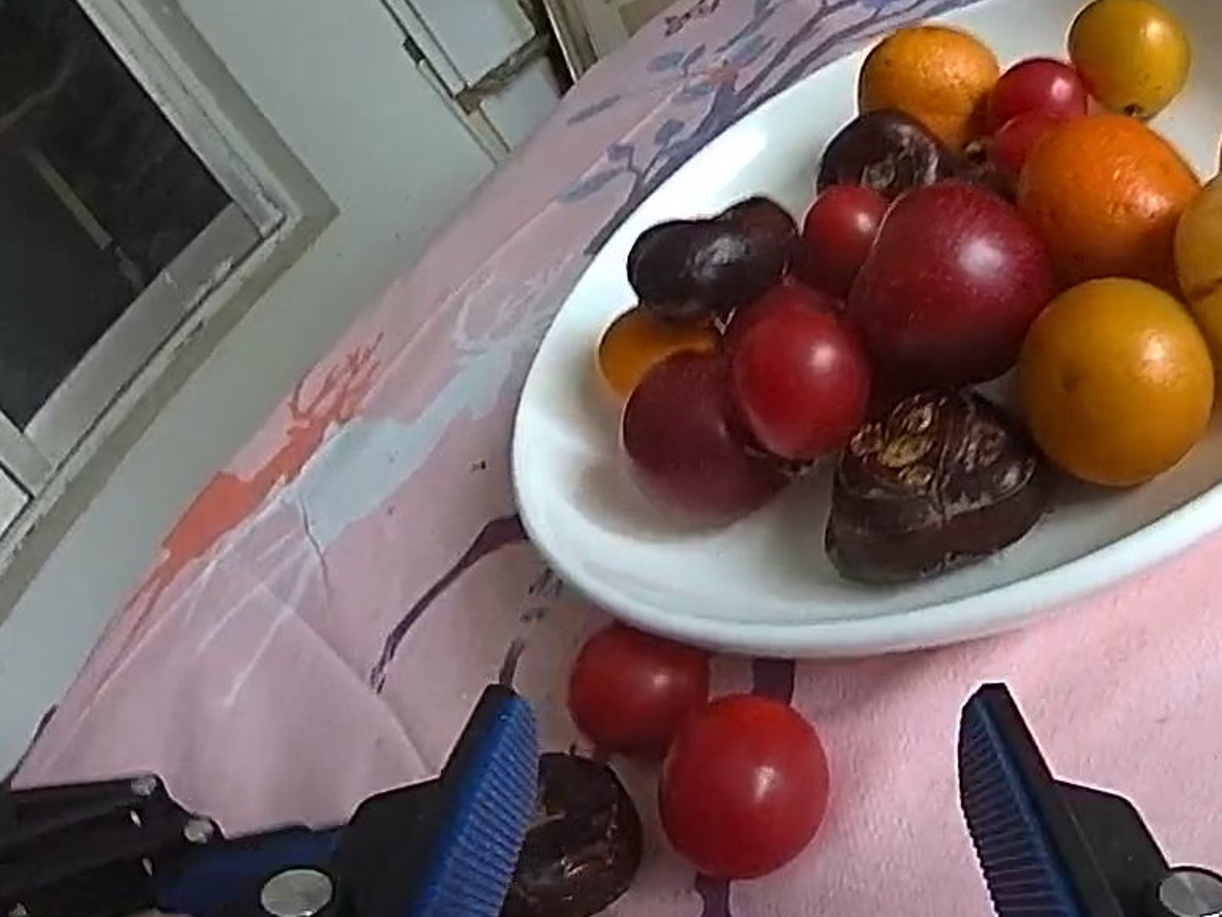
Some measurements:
> For the red tomato at <748, 778> to have a smaller x coordinate than the small orange at <1118, 386>, which way must the x-axis increase across the image: right or left?
Right
> If an object sitting exactly at the photo's centre swapped places with the small orange at <1118, 386>, which way would that object move, right or left?
Right
